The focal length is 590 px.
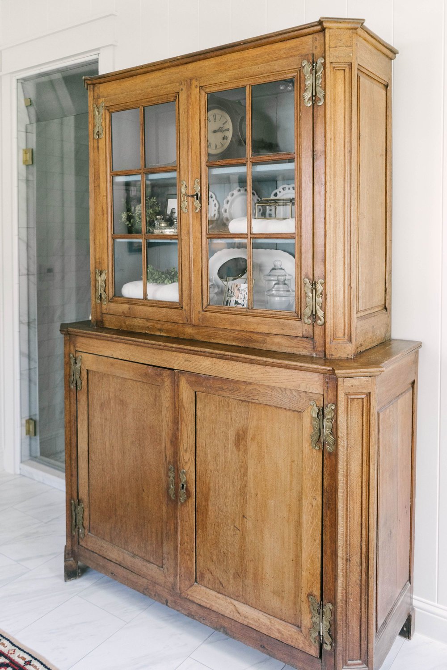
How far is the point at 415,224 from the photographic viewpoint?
1.97 metres

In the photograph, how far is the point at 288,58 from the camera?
1.72 m

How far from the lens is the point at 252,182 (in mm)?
1845

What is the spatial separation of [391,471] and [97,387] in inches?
44.0

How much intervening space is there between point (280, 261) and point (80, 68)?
1.86 metres

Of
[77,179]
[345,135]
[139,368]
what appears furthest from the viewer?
[77,179]

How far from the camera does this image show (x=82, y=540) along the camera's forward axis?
238 centimetres

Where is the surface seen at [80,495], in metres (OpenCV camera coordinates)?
(-0.57, 0.64, 2.38)

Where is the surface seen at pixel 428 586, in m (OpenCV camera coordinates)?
(0.71, 0.88, 2.07)

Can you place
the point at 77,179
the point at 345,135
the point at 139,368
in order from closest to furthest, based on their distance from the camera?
the point at 345,135
the point at 139,368
the point at 77,179

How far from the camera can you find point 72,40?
114 inches

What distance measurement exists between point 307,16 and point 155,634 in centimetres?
226

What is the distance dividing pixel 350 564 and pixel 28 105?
2886mm

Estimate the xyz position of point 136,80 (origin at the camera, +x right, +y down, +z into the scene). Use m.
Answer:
(-0.31, -0.90, 2.11)

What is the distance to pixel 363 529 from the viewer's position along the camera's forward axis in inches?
66.2

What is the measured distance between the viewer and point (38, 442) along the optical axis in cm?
352

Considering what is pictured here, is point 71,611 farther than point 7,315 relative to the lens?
No

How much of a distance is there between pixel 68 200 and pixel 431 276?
6.77 feet

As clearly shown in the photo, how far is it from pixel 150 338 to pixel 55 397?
61.9 inches

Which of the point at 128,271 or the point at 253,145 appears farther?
the point at 128,271

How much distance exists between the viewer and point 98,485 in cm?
231

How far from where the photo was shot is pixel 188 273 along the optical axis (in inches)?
79.7

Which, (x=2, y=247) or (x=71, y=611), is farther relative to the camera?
(x=2, y=247)
